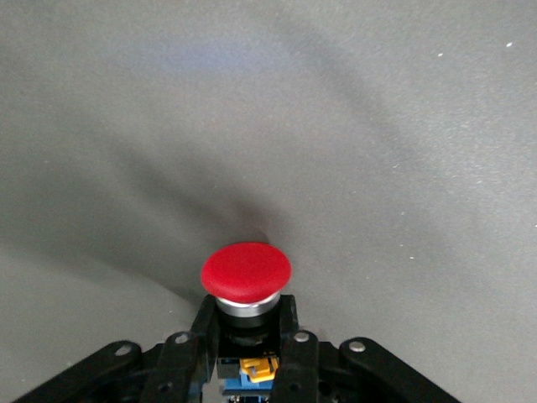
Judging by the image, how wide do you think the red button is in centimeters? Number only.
3.8
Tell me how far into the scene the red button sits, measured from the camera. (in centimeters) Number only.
13.6
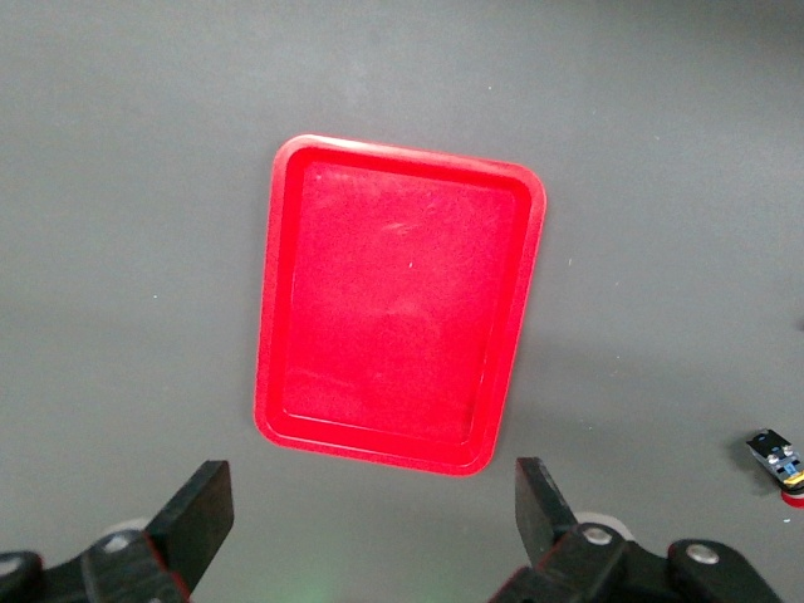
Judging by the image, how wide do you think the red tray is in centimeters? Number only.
26.8
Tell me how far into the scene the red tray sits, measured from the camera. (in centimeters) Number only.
50.8
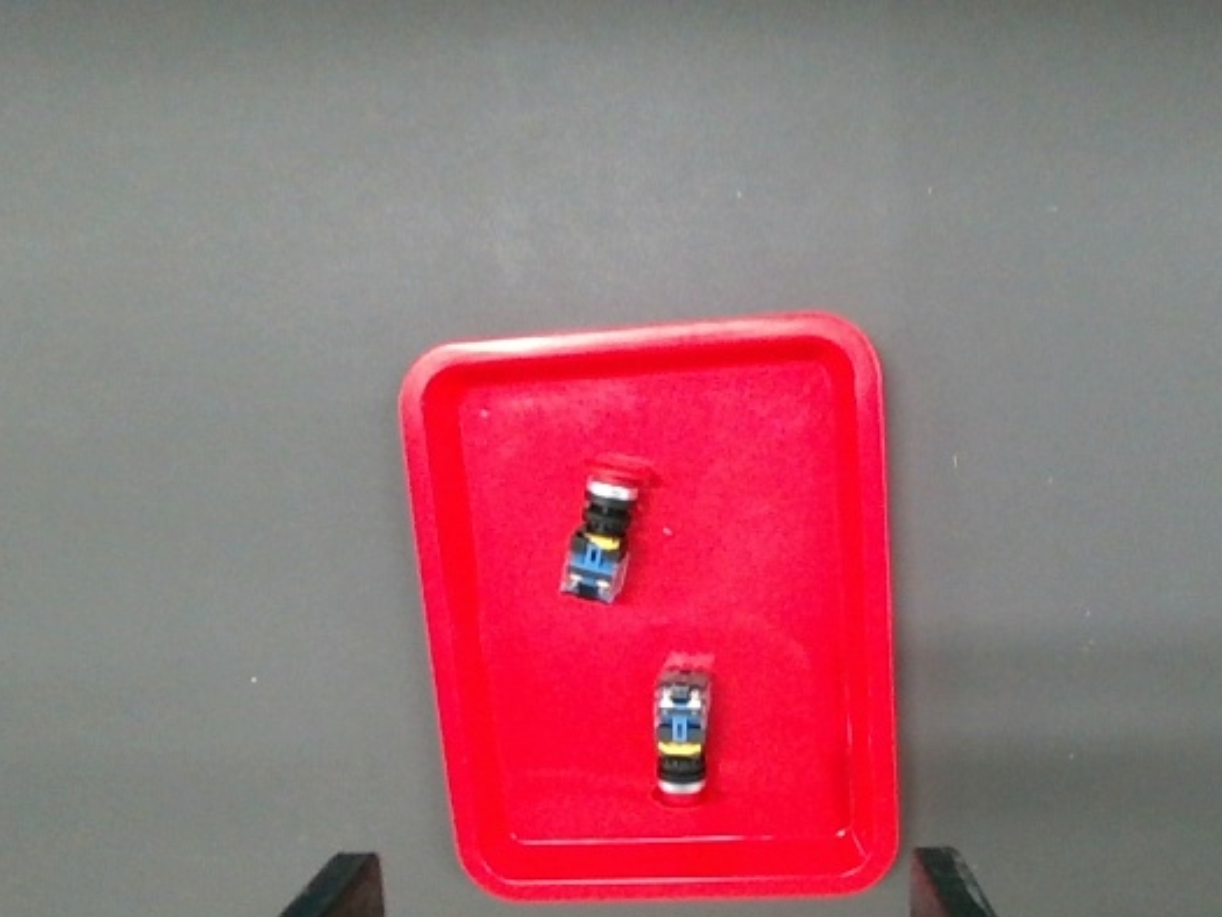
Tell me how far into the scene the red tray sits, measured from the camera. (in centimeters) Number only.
51.2
